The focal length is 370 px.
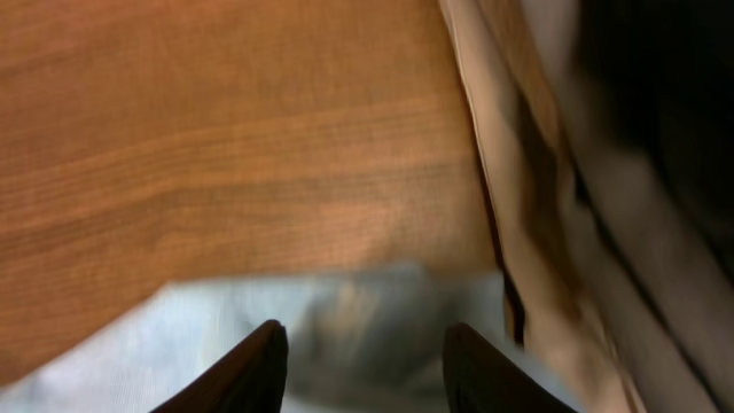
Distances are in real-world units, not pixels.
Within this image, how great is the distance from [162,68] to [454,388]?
0.18 m

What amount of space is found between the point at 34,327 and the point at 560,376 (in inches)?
7.83

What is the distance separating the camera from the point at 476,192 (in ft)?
0.47

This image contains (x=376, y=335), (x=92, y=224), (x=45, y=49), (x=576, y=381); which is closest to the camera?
(x=576, y=381)

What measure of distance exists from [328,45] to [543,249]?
0.397 feet

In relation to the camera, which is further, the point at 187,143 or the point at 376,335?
the point at 187,143

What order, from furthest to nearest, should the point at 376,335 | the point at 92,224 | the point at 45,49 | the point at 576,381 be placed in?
the point at 45,49, the point at 92,224, the point at 376,335, the point at 576,381

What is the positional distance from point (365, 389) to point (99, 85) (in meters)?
0.18

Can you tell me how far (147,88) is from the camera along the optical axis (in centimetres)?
17.0

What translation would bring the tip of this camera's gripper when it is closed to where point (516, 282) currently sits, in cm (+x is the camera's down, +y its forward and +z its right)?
(-1.0, 2.6, 5.0)

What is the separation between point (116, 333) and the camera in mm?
147

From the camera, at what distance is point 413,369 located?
13.0 centimetres

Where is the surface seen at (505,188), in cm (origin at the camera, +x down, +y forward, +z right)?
(-0.6, 12.9, 4.9)

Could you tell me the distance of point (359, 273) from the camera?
0.465 ft

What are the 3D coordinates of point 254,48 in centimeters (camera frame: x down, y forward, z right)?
(-7.1, 16.8, -5.0)

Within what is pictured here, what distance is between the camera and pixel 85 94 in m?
0.17

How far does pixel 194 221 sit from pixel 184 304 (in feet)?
0.11

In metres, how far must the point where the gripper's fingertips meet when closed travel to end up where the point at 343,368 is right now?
0.05

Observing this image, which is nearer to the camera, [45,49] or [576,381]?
[576,381]

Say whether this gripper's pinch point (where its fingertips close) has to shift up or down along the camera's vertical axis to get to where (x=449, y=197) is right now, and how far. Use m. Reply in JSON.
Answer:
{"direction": "up", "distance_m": 0.038}

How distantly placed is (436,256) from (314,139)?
69 mm

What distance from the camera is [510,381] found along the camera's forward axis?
62 millimetres

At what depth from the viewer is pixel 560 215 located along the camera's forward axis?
0.12m

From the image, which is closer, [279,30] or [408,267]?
[408,267]

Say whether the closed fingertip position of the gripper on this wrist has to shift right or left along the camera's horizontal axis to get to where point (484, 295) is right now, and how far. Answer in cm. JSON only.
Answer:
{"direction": "right", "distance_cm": 4.3}

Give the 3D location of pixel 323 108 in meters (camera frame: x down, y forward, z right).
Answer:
(-0.041, 0.158, -0.017)

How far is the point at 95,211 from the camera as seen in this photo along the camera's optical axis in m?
0.16
